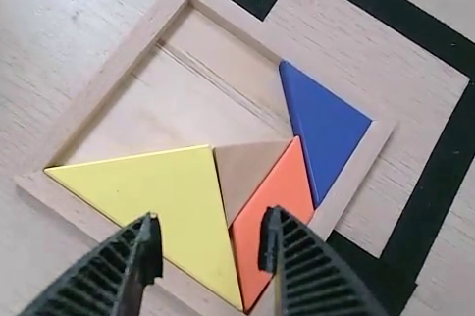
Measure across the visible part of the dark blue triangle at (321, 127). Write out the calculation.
True size ≈ 3.3 cm
Opposite edges: (296, 135), (364, 115)
Apparent size = √((364 − 296)² + (135 − 115)²) = 71 px
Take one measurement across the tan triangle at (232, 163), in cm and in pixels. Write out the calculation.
True size ≈ 2.4 cm
Opposite edges: (214, 150), (260, 184)
Apparent size = √((260 − 214)² + (184 − 150)²) = 57 px
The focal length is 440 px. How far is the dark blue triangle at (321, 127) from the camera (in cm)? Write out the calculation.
Depth = focal length × true size / apparent size = 440 × 3.3 / 71 = 20.5 cm
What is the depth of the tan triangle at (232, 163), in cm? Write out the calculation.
Depth = focal length × true size / apparent size = 440 × 2.4 / 57 = 18.5 cm
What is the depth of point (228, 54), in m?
0.206
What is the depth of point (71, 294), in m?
0.097
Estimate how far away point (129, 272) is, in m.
0.106
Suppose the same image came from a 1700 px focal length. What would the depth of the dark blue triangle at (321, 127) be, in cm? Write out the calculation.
Depth = focal length × true size / apparent size = 1700 × 3.3 / 71 = 79.0 cm
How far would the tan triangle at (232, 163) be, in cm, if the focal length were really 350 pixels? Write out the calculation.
Depth = focal length × true size / apparent size = 350 × 2.4 / 57 = 14.7 cm
